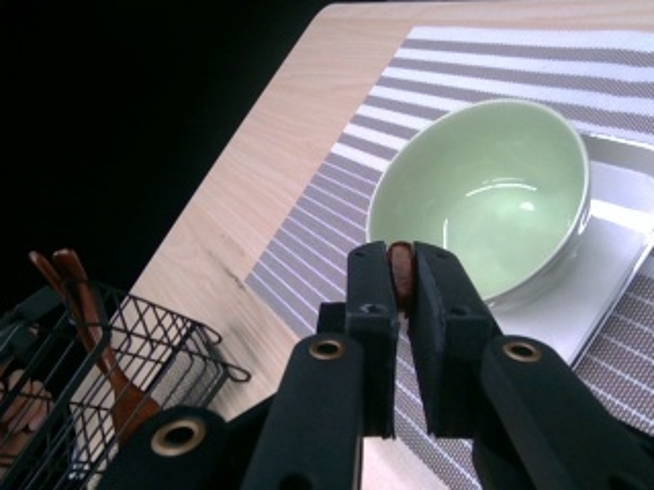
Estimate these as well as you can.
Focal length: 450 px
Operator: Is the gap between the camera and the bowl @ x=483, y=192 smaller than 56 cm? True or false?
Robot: True
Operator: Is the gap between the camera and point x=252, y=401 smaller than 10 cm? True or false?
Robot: False
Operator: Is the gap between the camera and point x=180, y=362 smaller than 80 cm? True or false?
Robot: True
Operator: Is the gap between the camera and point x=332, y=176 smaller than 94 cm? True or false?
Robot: True
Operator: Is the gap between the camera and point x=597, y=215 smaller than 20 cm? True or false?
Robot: False
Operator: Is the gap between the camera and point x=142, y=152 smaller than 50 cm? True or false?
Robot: False
